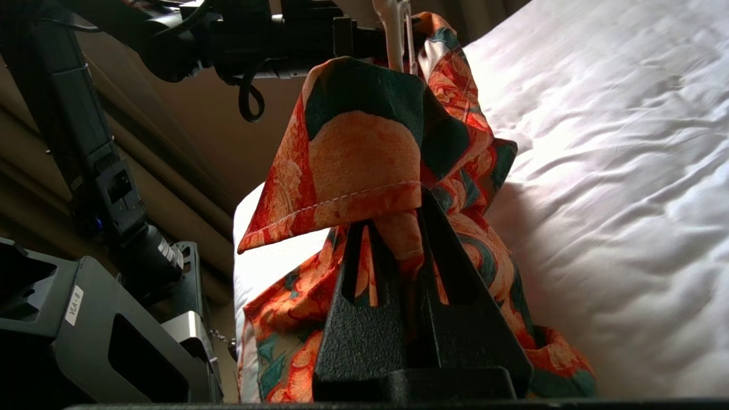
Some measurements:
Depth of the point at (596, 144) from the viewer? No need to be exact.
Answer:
~48 centimeters.
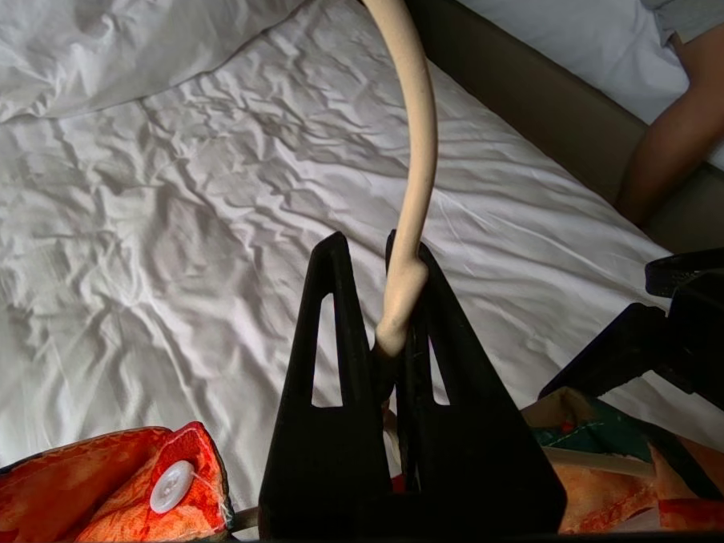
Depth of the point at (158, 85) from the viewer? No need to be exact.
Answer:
~77 centimeters.
